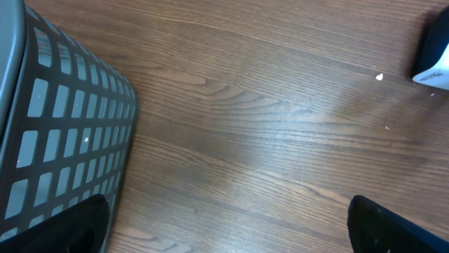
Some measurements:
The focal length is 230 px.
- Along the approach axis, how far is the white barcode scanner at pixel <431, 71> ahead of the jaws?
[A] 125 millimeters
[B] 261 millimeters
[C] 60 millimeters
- [B] 261 millimeters
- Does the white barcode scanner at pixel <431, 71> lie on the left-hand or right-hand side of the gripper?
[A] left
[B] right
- [B] right
